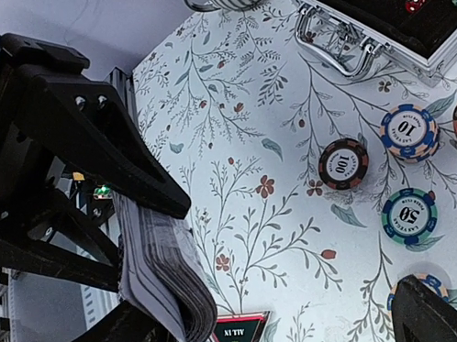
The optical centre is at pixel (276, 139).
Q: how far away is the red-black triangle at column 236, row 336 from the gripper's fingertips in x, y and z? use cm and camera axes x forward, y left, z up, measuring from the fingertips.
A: (12.1, 3.3, -10.4)
